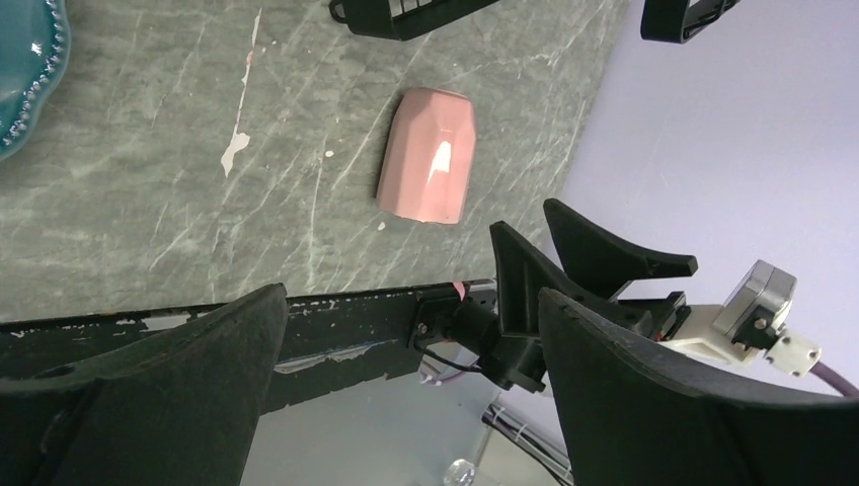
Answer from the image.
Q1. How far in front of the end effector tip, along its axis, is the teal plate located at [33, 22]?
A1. around 104 mm

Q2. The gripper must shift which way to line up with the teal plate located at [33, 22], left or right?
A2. left

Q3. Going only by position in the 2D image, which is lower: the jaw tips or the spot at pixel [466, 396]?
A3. the spot at pixel [466, 396]

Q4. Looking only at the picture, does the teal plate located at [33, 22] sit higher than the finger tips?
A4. yes

